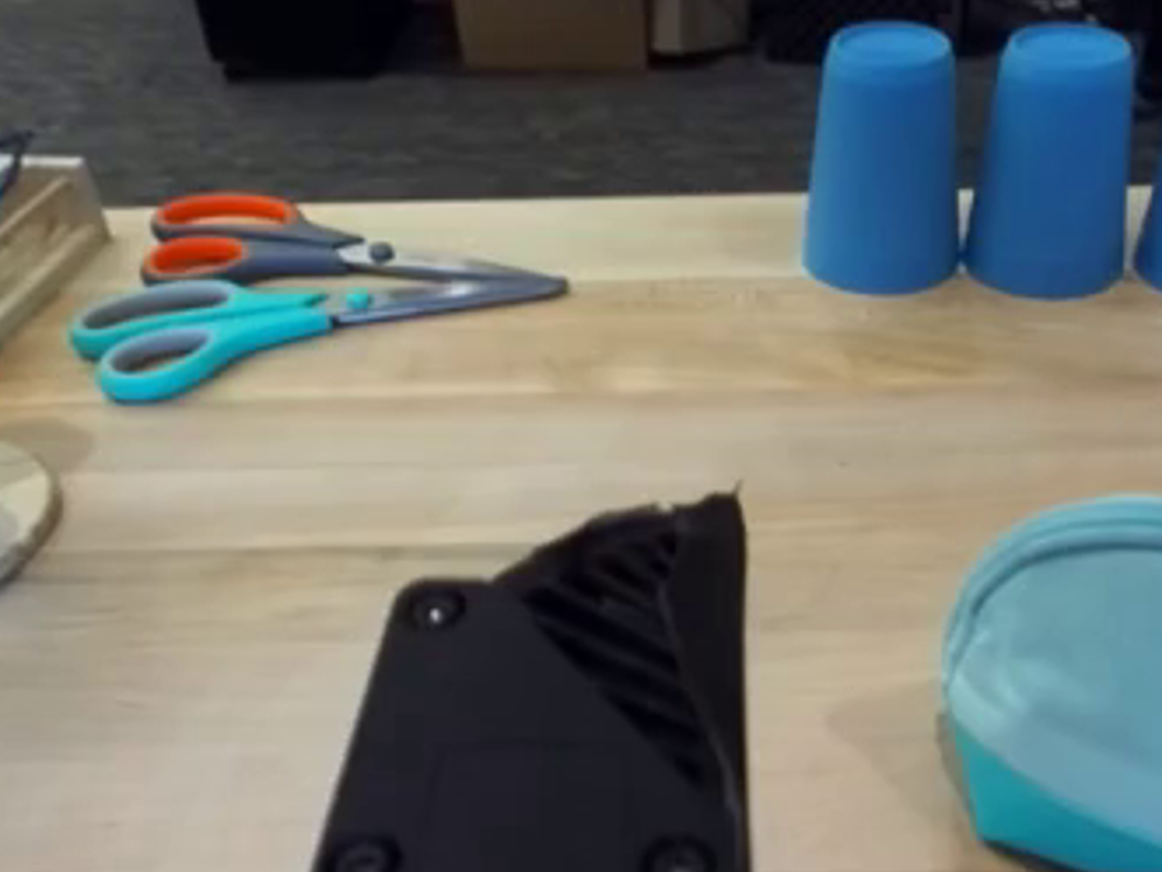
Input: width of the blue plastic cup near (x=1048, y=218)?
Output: About 6.1 centimeters
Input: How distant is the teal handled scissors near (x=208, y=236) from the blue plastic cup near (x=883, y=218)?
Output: About 32.2 centimeters
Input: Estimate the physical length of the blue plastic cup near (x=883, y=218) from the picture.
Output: About 11.7 centimeters
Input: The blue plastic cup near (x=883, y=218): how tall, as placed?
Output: About 10.2 centimeters
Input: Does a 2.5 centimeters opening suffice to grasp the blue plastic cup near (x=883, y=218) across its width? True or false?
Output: False
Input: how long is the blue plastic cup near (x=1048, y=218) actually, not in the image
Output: About 11.7 centimeters
